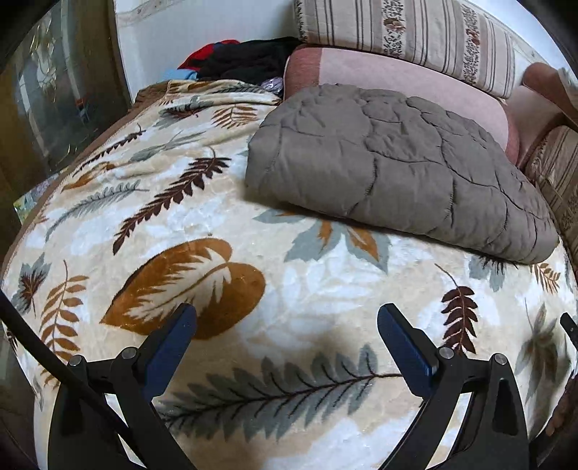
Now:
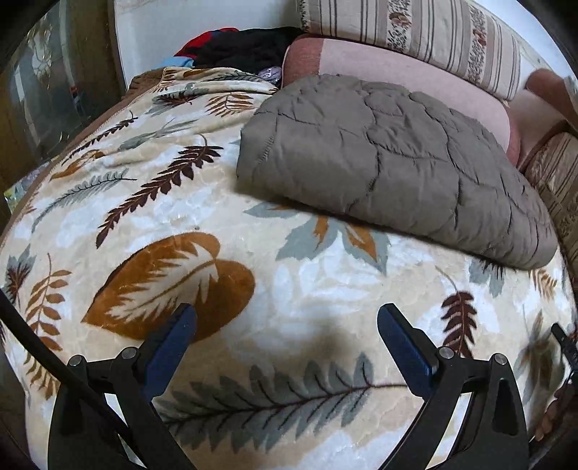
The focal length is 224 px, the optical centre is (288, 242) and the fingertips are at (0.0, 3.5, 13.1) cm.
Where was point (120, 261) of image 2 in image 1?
[137, 266]
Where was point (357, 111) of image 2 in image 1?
[355, 120]
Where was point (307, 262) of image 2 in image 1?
[313, 263]
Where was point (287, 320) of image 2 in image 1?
[296, 316]
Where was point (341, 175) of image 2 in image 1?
[341, 182]
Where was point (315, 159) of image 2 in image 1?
[317, 168]
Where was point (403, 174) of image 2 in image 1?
[399, 178]
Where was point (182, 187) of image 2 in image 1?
[194, 197]
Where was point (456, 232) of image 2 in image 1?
[453, 231]
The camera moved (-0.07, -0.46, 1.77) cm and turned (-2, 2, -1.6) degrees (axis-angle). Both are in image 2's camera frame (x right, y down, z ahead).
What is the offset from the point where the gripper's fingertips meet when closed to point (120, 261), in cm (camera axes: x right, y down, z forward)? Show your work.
Same point in image 1: (137, 266)
Lens distortion: too large to triangulate
Depth by eye ≈ 18.0 cm
Right of the camera ≈ -17.0 cm
Down from the camera ≈ 1.9 cm
From the fingertips = (right, down, depth) - fingertips = (-17.0, 1.9, 18.0) - (0.0, 3.5, 13.1) = (-17.0, -1.6, 4.9) cm
Is that point where the fingertips would close? no
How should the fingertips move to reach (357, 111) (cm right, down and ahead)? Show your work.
Same point in image 1: (355, 120)
Lens distortion: too large to triangulate
Depth by eye ≈ 20.5 cm
Right of the camera ≈ 7.5 cm
Down from the camera ≈ -14.3 cm
From the fingertips = (right, down, depth) - fingertips = (7.5, -14.3, 20.5) - (0.0, 3.5, 13.1) = (7.5, -17.8, 7.4) cm
Is that point where the fingertips would close? no
